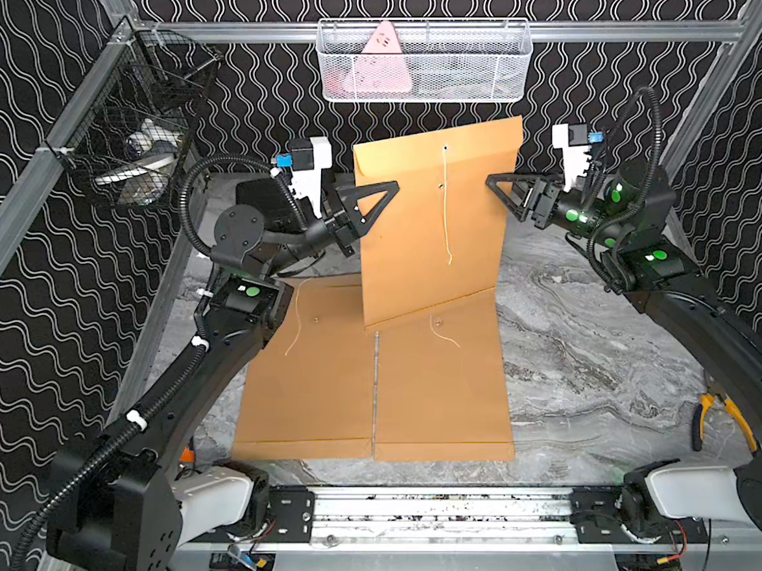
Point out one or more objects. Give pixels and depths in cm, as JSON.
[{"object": "white object in black basket", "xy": [152, 150], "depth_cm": 88.0}, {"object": "white wire mesh basket", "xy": [494, 60], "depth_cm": 86.1}, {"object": "black wire mesh basket", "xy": [128, 143], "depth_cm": 85.2}, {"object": "pink triangular board", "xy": [381, 67], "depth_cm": 88.0}]
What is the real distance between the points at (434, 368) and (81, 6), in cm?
88.9
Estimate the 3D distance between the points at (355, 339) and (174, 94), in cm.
59.4
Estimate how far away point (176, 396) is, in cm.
45.7
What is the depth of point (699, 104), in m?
1.069
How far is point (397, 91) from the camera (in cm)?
91.9
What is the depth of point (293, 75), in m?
1.061
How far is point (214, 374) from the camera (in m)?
0.499
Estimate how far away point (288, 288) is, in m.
0.596
